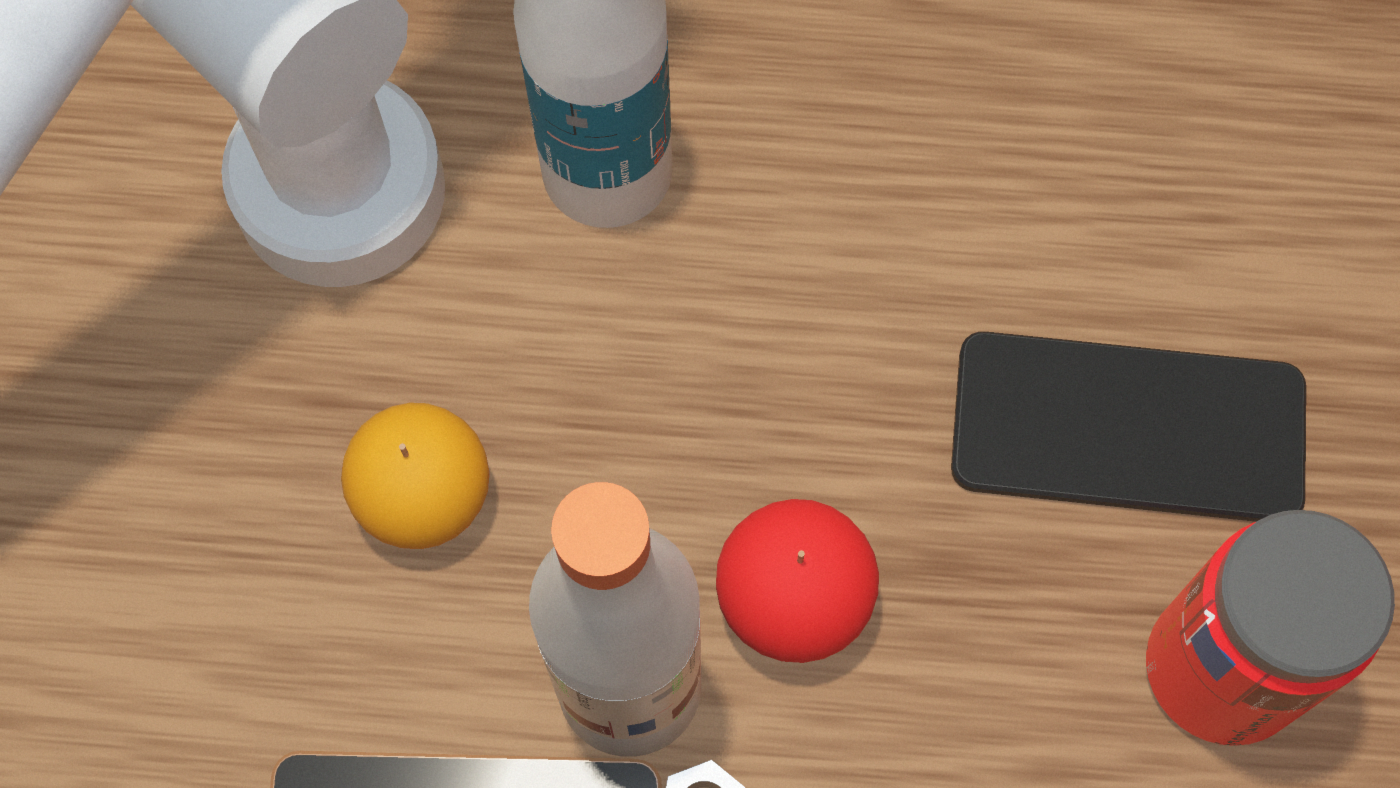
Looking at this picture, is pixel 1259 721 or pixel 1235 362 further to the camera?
pixel 1235 362

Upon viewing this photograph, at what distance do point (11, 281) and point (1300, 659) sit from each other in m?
0.574

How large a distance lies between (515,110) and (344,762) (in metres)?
0.308

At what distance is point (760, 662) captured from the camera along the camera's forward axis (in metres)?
0.833

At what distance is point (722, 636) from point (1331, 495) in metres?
0.269

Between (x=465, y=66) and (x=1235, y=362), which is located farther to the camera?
(x=465, y=66)

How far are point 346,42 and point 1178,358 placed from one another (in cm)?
38.2

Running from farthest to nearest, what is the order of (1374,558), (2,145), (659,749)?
1. (659,749)
2. (1374,558)
3. (2,145)

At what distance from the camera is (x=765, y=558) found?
0.787m

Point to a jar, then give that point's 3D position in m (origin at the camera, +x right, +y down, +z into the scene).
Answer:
(1270, 627), at (0.202, 0.083, 0.706)

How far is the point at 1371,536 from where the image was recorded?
85.0 centimetres

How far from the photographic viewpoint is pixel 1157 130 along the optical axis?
36.11 inches

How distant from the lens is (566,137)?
32.49 inches

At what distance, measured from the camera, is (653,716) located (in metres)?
0.752

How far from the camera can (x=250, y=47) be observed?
71.8 cm

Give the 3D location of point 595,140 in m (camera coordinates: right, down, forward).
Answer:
(-0.043, -0.105, 0.822)

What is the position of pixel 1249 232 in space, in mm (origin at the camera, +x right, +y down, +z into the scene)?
(248, -73, 899)

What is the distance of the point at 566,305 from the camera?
0.889 meters
